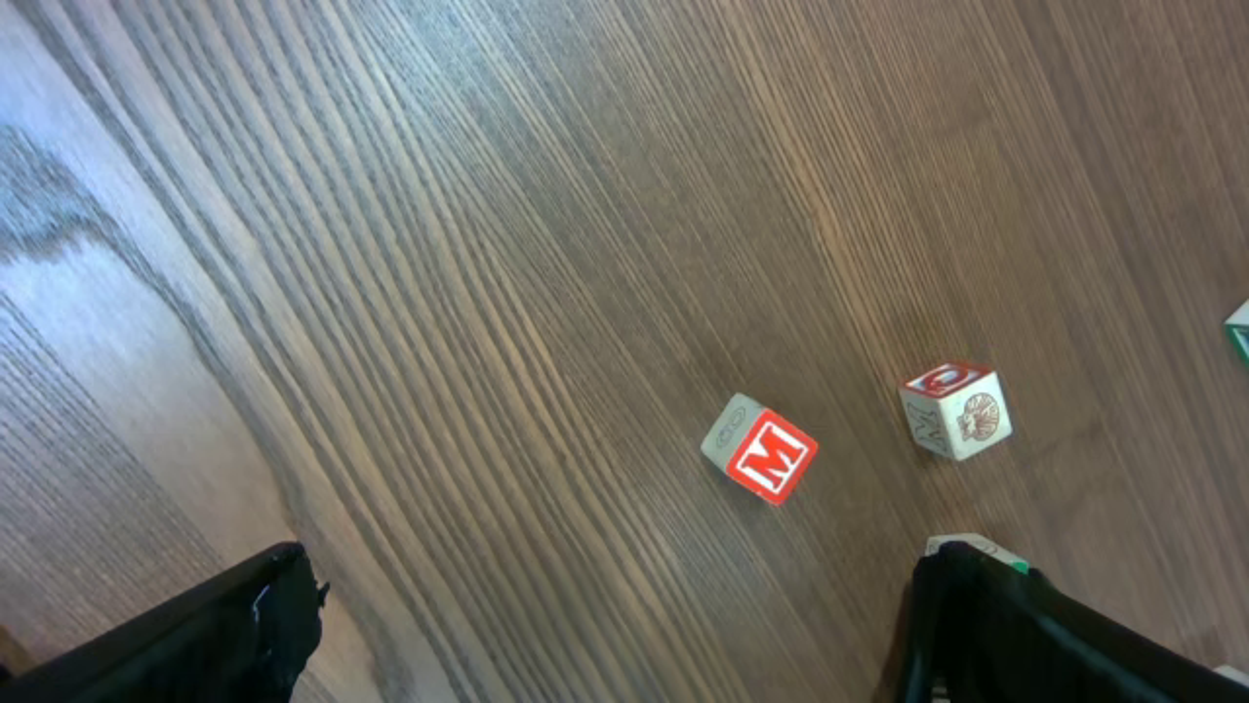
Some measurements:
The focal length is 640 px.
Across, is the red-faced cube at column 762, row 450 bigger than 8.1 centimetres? no
